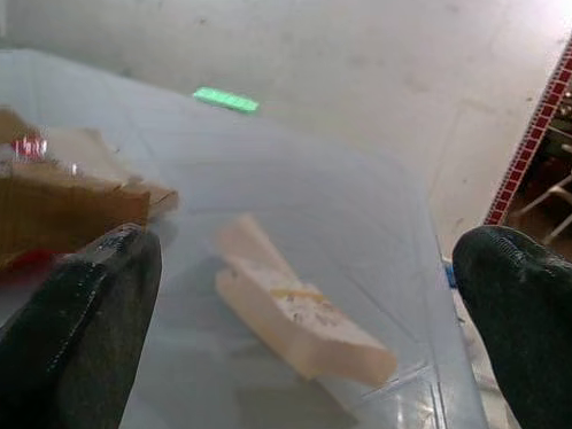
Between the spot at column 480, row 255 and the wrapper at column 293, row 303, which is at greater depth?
the wrapper at column 293, row 303
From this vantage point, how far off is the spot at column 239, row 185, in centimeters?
~50.2 centimeters
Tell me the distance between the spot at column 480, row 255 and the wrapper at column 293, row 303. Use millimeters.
~170 millimeters
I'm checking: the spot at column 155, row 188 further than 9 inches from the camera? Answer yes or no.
yes
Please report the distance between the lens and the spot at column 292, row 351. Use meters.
~0.257 meters
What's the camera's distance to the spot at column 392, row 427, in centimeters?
~23.5 centimeters
